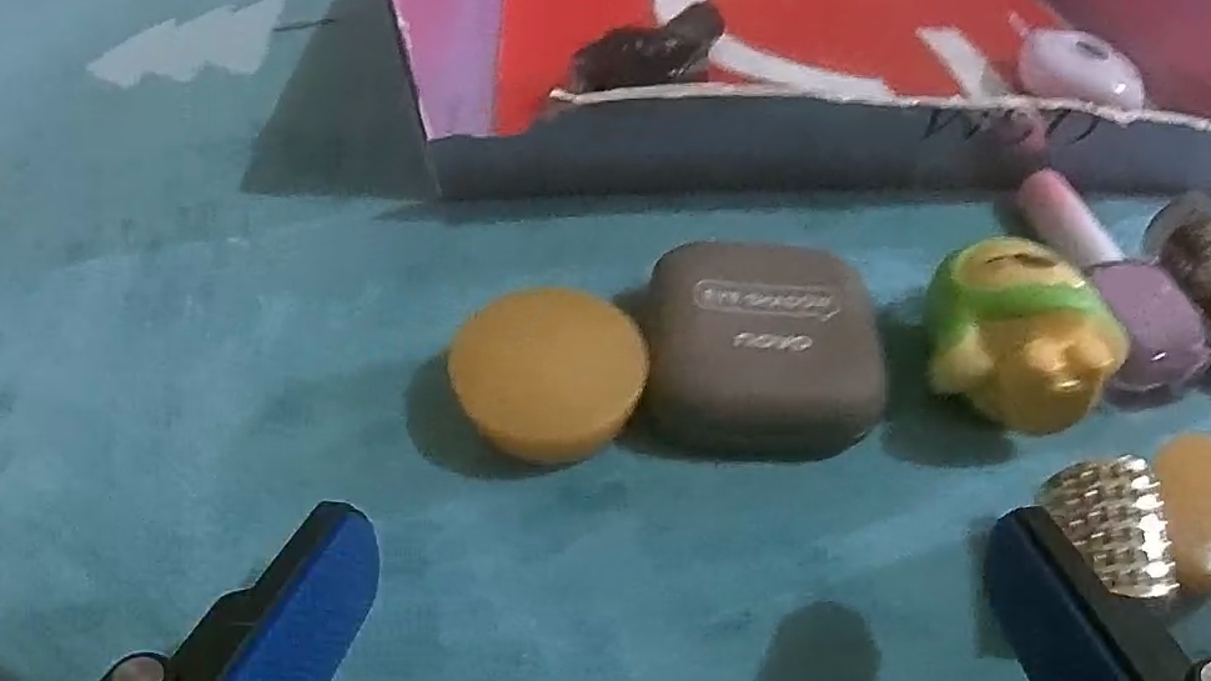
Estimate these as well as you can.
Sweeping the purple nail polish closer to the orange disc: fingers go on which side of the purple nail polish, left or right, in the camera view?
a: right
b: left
a
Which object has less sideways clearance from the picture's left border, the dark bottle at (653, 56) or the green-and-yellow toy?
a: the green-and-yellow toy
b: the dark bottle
b
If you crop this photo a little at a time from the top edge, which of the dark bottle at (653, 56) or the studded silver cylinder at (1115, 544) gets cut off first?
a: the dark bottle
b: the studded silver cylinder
a
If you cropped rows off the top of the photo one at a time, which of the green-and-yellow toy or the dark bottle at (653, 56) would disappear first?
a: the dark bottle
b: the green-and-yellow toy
a
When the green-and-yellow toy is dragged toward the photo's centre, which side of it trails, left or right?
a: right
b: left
a
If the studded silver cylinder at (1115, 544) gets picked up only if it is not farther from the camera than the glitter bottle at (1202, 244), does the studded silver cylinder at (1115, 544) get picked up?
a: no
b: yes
b
